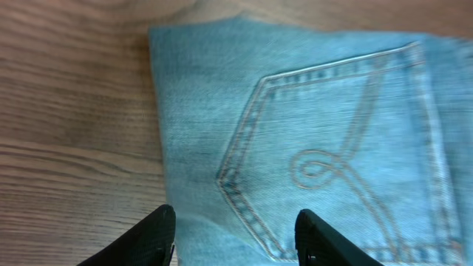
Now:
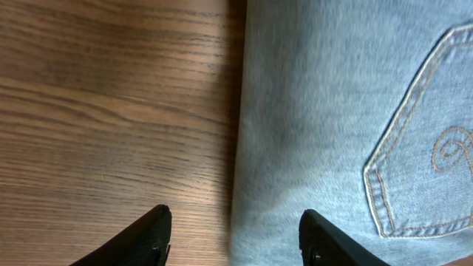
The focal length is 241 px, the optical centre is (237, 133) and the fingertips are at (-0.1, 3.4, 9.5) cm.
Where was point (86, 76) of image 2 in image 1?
[96, 138]
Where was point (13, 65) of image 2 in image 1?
[38, 132]
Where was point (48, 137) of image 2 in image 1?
[59, 188]
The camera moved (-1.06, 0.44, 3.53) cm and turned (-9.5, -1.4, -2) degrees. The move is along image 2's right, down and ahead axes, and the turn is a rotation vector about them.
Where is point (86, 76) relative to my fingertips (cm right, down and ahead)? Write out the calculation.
In image 1: (96, 138)
Lens distortion: small
Corrected for the turn = (96, 138) rotated by (9.5, 1.4, 2) degrees = (103, 93)
Disparity in x = 103 - 86 = 17 px
Pixels from centre = 103 - 237 = -134 px
Depth = (focal length * move right - pixels from centre * move ahead) / disparity = (241 * (-1.06) - (-134) * 3.53) / 17 = (-255.46 - (-473.02)) / 17 = 217.56 / 17 = 12.8 cm
Right of the camera = (x - centre x) * depth / focal length = (86 - 237) * 12.8 / 241 = -8.0 cm
Down from the camera = (y - centre y) * depth / focal length = (76 - 133) * 12.8 / 241 = -3.0 cm
From the fingertips = (right, down, depth) - fingertips = (-8.0, -3.0, 12.8) - (-0.1, 3.4, 9.5) = (-7.9, -6.4, 3.3) cm
Would the fingertips close on that exact spot? no
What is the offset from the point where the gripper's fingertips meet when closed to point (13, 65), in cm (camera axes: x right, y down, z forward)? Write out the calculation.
In image 1: (38, 132)
Lens distortion: small
Corrected for the turn = (38, 132) rotated by (9.5, 1.4, 2) degrees = (45, 85)
Disparity in x = 45 - 13 = 32 px
Pixels from centre = 45 - 237 = -192 px
Depth = (focal length * move right - pixels from centre * move ahead) / disparity = (241 * (-1.06) - (-192) * 3.53) / 32 = (-255.46 - (-677.76)) / 32 = 422.3 / 32 = 13.2 cm
Right of the camera: about -12.4 cm
Down from the camera: about -3.8 cm
From the fingertips = (right, down, depth) - fingertips = (-12.4, -3.8, 13.2) - (-0.1, 3.4, 9.5) = (-12.3, -7.2, 3.7) cm
Would the fingertips close on that exact spot? no
